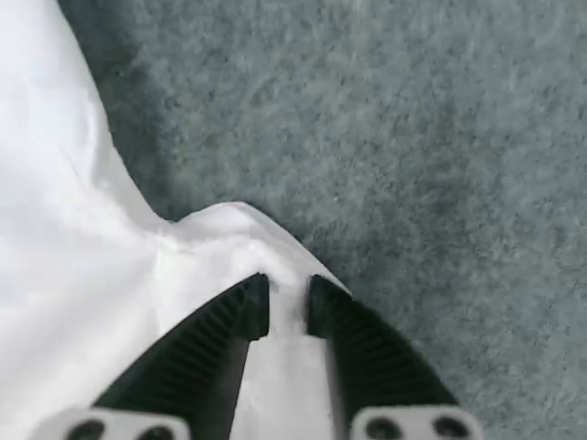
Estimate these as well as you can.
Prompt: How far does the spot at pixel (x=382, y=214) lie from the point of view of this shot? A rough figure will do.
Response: 17 cm

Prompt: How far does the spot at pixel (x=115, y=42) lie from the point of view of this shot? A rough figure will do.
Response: 13 cm

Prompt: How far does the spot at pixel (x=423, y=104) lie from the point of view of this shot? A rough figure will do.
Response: 16 cm

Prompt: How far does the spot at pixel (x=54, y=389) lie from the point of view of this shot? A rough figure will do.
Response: 14 cm

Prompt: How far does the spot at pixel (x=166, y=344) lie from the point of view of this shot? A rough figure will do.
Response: 10 cm

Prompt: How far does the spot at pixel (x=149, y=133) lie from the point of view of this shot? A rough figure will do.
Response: 14 cm

